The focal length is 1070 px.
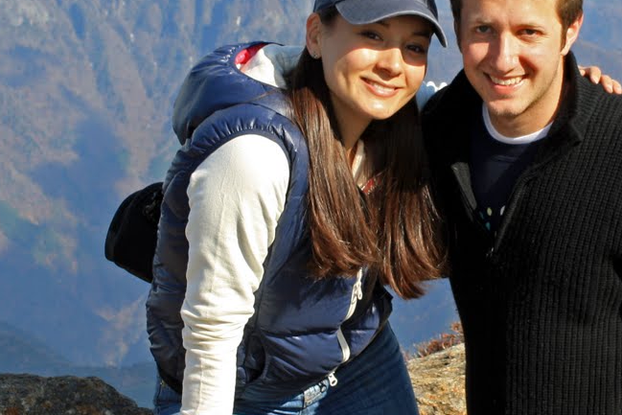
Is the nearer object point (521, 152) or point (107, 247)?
point (521, 152)

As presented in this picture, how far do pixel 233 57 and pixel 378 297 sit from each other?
1490 mm

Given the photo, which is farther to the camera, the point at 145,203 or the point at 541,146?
the point at 145,203

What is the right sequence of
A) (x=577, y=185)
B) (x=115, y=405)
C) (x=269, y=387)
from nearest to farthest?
1. (x=577, y=185)
2. (x=269, y=387)
3. (x=115, y=405)

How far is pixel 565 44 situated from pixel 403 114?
97cm

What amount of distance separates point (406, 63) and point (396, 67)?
0.08m

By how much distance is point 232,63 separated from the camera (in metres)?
5.24

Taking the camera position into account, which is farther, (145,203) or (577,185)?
(145,203)

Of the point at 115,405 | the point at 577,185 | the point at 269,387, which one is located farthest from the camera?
the point at 115,405

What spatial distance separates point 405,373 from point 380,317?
1.16 ft

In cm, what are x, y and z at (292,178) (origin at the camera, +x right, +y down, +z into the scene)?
(-8, -13, 484)

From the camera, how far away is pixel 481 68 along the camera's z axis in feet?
15.3

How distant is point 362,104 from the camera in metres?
5.01

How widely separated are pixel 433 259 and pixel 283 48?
1349 mm

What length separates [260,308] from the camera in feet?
17.0

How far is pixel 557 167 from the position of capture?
15.3 feet

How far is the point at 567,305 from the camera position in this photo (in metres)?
4.60

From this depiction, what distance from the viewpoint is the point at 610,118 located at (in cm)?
458

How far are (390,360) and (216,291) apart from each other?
1.49 m

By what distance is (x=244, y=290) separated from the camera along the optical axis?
483 cm

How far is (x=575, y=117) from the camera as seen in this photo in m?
4.64

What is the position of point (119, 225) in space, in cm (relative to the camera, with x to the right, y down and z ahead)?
(-104, 10, 602)

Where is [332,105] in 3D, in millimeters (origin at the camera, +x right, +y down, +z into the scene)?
(104, -489, 5148)
